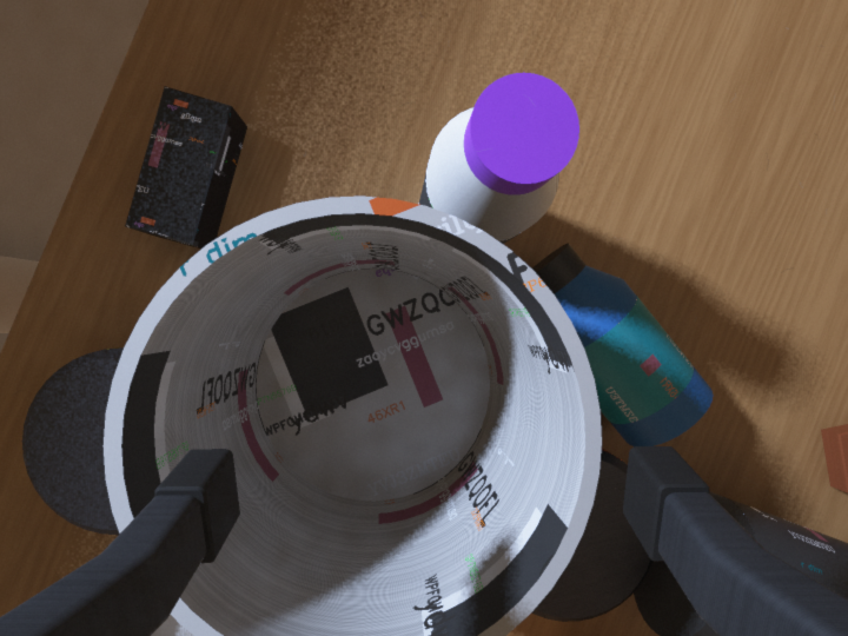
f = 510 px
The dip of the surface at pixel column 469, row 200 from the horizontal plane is 69 degrees.
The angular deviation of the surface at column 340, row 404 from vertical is 90 degrees.
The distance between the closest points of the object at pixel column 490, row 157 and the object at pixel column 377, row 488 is 0.5 cm.
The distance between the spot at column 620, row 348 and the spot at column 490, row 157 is 12.7 cm.
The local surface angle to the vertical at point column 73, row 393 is 90 degrees.
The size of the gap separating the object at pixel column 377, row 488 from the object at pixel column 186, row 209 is 4.1 cm.
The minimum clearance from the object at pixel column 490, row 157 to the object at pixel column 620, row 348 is 2.0 cm.
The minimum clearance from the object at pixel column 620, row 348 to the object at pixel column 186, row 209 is 15.4 cm.
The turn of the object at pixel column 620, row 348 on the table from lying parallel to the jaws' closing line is 51 degrees.
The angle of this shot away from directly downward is 4 degrees.
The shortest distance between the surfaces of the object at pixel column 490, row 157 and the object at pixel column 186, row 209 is 9.6 cm.
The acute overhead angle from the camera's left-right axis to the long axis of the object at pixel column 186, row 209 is 75 degrees.
